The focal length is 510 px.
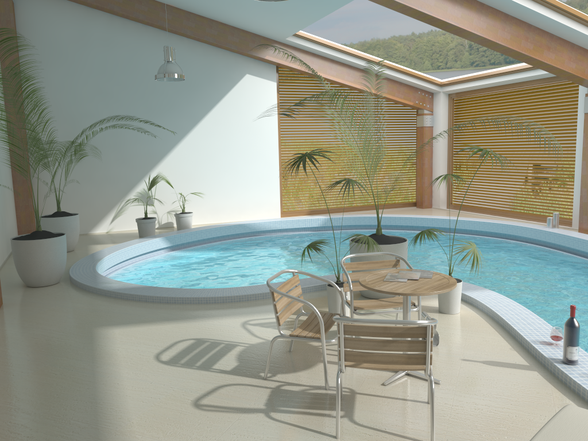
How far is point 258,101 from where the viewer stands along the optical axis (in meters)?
12.0

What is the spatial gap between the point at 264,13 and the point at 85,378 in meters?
8.16

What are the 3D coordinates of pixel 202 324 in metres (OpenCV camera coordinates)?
(-0.90, 1.03, 5.03)

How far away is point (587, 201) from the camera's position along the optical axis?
9.25 metres

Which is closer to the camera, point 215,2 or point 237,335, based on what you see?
point 237,335

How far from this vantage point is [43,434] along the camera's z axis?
10.2 ft

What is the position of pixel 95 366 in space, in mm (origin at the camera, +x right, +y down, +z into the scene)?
(-1597, 1177, 4100)

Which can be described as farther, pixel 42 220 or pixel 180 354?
pixel 42 220

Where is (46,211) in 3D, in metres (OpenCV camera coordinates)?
(-5.11, -0.18, 10.53)

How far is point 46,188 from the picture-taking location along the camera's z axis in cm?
1048

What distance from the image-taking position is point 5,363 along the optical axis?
4216mm

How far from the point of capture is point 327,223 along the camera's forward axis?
11991 mm

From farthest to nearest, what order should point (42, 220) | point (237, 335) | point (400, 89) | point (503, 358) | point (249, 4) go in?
point (400, 89) > point (249, 4) > point (42, 220) > point (237, 335) > point (503, 358)

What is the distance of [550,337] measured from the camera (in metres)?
4.08

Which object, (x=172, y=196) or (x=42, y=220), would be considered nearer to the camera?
(x=42, y=220)

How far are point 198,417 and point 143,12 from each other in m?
9.45

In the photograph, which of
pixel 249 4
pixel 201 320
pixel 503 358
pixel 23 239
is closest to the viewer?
pixel 503 358

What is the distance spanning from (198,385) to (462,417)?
183 centimetres

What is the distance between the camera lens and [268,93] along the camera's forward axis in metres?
12.1

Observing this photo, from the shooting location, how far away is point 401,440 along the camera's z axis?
2.95 meters

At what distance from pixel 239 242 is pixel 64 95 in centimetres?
466

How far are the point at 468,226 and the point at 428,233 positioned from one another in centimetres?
629

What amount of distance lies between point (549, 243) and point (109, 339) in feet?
26.5
